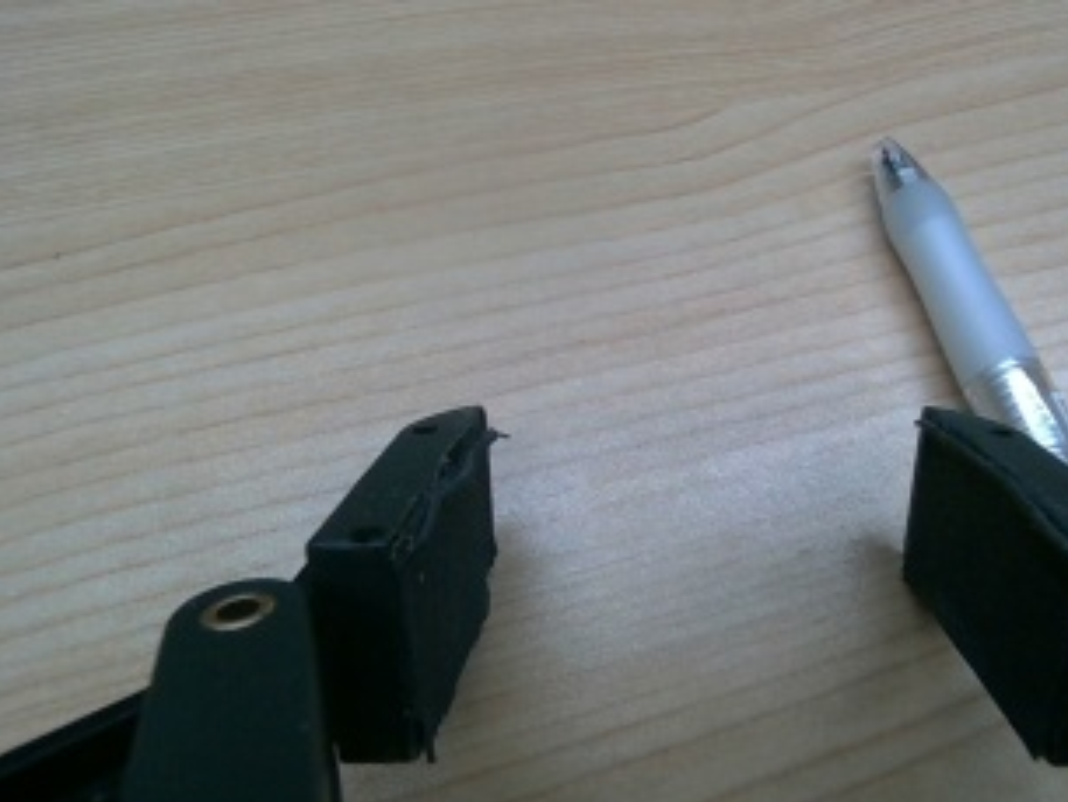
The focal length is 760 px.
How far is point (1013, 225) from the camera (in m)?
0.139
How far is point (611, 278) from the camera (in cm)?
13.2
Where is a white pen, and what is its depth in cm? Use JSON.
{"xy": [1006, 383], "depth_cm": 11.1}
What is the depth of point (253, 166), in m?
0.147
